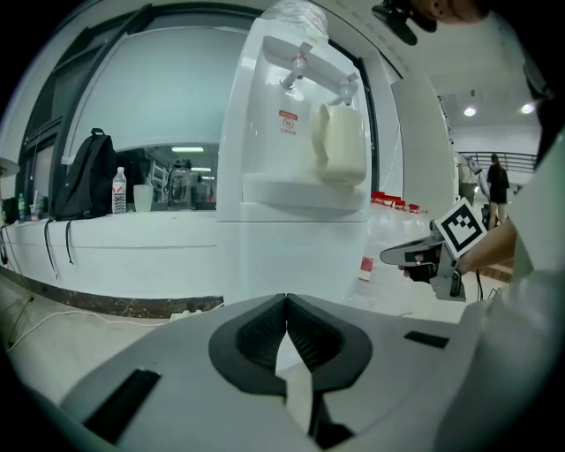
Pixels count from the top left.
(1) How far off is the point at (195, 139) from the point at (256, 267)? I need it in inches. Just the number.
Solution: 32.7
(2) Which has the larger depth value, the point at (195, 139) or the point at (256, 267)?
Solution: point at (195, 139)
(3) What's the camera's distance to the point at (283, 192)? I need it in inches. Just the number.
Solution: 6.1
(4) What's the z-distance of the point at (219, 163) from the camera? I need it in inches. Just the number.
Solution: 5.4
